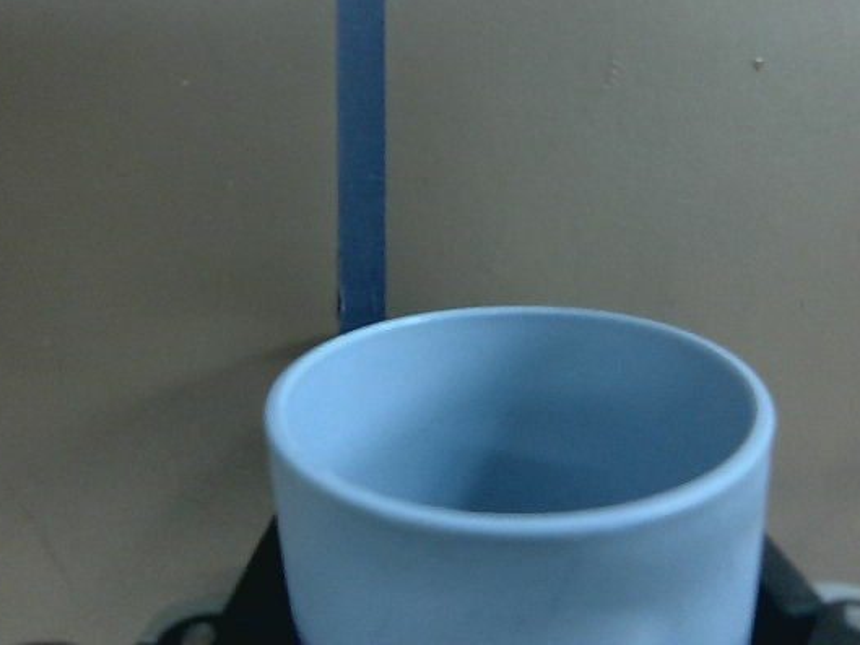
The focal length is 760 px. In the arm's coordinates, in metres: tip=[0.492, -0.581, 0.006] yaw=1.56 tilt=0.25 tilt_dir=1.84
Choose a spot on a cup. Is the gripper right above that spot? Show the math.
Cup: at (499, 475)
Spot straight below the gripper: (503, 529)
Offset right in the picture ≈ -0.001 m
Offset up in the picture ≈ 0.012 m
Picture right, in the arm's axes = (cos(yaw), sin(yaw)) = (cos(1.56), sin(1.56)) = (0.011, 1.000)
Picture up, in the arm's axes = (-sin(yaw), cos(yaw)) = (-1.000, 0.011)
Move = offset right * picture right + offset up * picture up = -0.001 * (0.011, 1.000) + 0.012 * (-1.000, 0.011) = (-0.012, -0.001) m
New position = tip + move = (0.492, -0.581) + (-0.012, -0.001) = (0.480, -0.582) m
Distance to move = sqrt((-0.012)^2 + (-0.001)^2) = 0.012 m
Lined up (within 0.02 m)? 0.012 < 0.02, so yes
